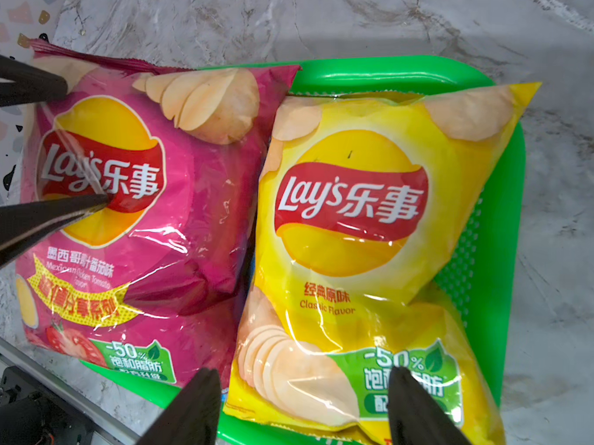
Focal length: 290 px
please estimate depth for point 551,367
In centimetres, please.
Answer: I'd say 22.5 centimeters.
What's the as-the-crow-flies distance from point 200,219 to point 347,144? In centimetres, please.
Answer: The distance is about 9.5 centimeters.
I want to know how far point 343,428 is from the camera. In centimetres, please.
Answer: Its depth is about 15.3 centimeters.
